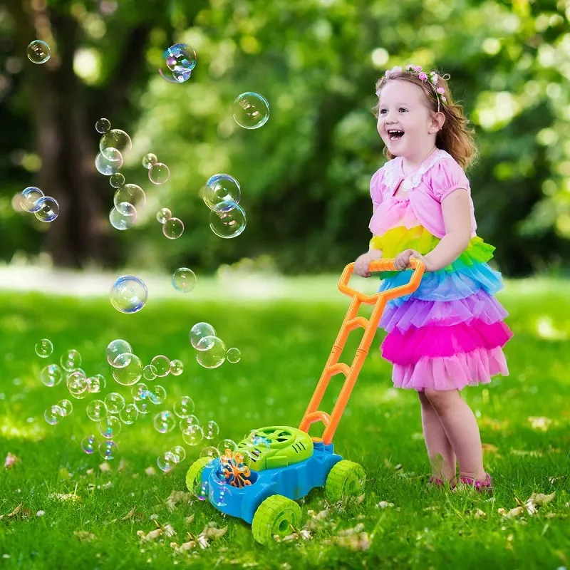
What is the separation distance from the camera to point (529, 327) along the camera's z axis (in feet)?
29.1

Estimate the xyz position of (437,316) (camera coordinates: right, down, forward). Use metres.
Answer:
(0.68, 0.14, 3.91)

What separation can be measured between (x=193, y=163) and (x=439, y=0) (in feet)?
44.5

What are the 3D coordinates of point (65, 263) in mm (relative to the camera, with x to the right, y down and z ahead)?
(-3959, -391, 15734)

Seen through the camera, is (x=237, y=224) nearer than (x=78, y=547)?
No

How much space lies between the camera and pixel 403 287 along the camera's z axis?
12.6 feet

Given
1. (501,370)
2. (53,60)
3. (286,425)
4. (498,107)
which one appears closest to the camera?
(501,370)

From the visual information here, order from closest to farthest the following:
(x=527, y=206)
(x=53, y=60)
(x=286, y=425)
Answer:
(x=286, y=425) → (x=53, y=60) → (x=527, y=206)

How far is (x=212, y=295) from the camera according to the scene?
1200 cm

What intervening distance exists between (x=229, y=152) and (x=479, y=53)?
57.1 feet

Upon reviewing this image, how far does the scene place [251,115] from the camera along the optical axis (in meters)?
4.71

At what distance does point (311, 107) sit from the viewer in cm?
2178

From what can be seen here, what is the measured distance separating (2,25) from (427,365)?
20.0m

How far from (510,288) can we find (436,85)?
8047mm

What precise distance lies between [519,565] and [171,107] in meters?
25.2

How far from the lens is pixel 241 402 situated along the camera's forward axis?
6398mm

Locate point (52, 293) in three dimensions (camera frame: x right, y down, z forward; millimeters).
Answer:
(-2917, 112, 10953)

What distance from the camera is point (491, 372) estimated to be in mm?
4070

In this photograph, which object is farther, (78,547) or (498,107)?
(498,107)

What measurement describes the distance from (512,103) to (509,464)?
18.8ft

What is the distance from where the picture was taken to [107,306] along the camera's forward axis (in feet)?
33.8

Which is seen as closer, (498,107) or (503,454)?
(503,454)

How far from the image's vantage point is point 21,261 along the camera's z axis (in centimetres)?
1577
